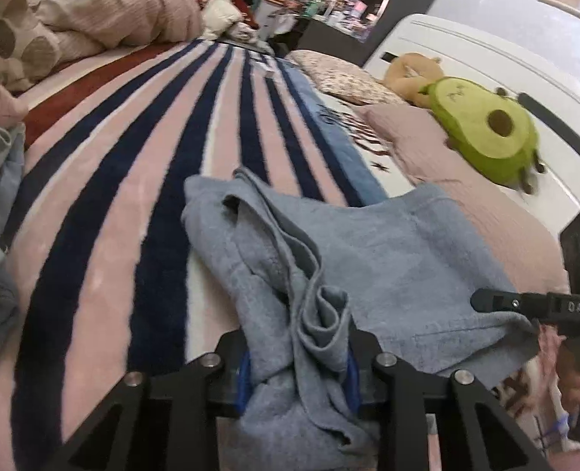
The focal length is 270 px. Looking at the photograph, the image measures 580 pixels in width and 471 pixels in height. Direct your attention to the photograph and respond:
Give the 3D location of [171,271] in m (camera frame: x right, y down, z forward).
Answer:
(-0.075, 0.022, 0.154)

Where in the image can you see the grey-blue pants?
(369, 253)

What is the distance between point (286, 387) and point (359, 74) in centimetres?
128.4

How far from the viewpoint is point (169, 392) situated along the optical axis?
0.06 metres

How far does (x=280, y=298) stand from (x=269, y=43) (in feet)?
7.01

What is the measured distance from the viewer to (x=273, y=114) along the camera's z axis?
0.44 metres

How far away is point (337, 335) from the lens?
88 millimetres

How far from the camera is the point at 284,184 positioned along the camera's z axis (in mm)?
280

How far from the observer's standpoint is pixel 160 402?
0.06 metres

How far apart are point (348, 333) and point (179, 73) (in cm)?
58.5

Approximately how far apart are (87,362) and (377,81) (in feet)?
4.40

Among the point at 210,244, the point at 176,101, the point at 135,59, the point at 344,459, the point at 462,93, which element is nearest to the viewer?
the point at 344,459

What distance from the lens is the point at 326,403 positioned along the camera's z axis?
0.268 ft

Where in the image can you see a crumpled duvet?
(85, 22)

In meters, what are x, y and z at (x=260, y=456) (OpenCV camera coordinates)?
(-0.011, 0.076, 0.066)

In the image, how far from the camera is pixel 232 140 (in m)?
0.31

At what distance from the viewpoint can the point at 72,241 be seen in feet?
0.43

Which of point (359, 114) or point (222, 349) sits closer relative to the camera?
point (222, 349)

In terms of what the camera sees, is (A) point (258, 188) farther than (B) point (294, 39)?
No

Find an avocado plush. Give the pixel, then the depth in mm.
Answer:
(489, 133), 496 mm
